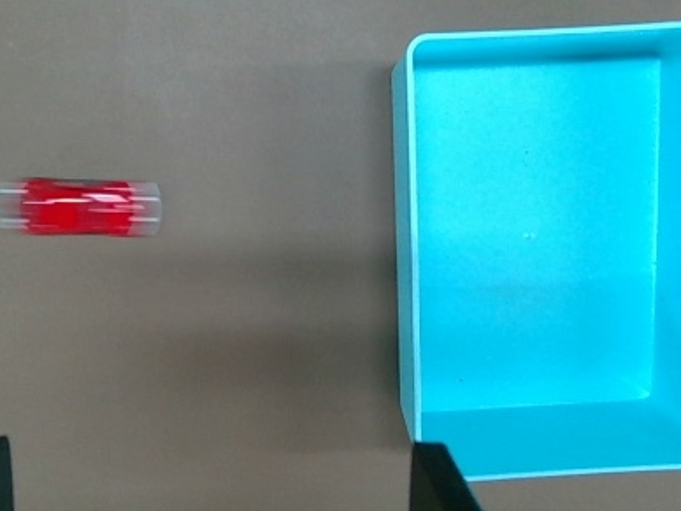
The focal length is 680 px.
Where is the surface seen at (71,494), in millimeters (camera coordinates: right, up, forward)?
(-239, -211, 589)

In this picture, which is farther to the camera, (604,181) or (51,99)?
(604,181)

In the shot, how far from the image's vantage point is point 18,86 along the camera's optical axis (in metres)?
0.518

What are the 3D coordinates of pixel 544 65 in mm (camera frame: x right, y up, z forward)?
(165, 155, 565)

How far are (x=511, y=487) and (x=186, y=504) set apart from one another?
28.8 centimetres

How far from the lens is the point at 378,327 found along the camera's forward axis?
1.944ft

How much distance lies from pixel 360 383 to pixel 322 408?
0.040m

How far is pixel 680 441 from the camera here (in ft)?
1.856

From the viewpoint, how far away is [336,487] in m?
0.616

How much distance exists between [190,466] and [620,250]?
0.413 meters

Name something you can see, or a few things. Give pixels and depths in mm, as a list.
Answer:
- box (574,35): 480 mm
- toy (78,209): 543 mm

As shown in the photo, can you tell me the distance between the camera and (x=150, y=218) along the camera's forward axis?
1.809 feet

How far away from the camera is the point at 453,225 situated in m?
0.583

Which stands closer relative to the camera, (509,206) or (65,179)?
(65,179)

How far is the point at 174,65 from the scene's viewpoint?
53.0 centimetres

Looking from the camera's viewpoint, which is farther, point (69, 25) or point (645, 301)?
point (645, 301)

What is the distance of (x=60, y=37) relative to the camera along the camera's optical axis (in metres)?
0.515

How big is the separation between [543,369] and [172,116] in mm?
382
